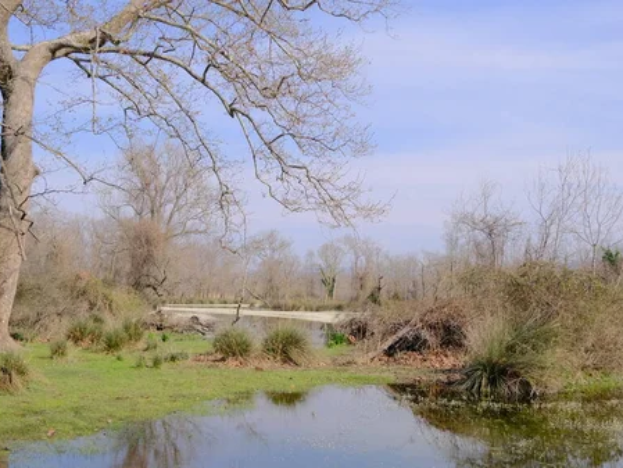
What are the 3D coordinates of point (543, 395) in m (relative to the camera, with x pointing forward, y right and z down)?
(11.97, 3.75, 2.60)

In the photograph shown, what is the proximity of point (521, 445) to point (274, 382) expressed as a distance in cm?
501

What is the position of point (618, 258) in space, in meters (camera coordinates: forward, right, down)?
(28.96, 12.02, 0.98)

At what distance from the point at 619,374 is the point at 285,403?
24.4 ft

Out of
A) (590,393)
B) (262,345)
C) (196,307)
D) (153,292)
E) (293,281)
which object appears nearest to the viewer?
(590,393)

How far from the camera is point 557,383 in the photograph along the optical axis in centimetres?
1208

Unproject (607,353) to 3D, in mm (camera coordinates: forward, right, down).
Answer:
(14389, 5754, 2324)

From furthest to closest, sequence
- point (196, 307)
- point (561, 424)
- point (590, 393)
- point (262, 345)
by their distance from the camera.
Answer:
point (196, 307) → point (262, 345) → point (590, 393) → point (561, 424)

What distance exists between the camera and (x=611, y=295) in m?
15.1

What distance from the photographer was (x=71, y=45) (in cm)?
1413

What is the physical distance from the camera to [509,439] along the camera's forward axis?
8660 millimetres

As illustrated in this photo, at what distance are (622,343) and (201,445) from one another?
9875 mm

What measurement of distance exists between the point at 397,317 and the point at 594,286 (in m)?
4.54

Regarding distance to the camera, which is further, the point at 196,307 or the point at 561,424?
the point at 196,307

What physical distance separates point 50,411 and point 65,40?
7.98 meters

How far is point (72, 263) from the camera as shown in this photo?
2590cm

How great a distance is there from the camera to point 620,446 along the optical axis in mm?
8447

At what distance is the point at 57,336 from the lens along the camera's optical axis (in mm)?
16924

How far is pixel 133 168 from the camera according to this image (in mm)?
17552

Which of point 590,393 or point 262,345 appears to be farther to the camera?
point 262,345

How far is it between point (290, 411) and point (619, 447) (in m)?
4.17

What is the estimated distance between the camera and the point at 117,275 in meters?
33.2
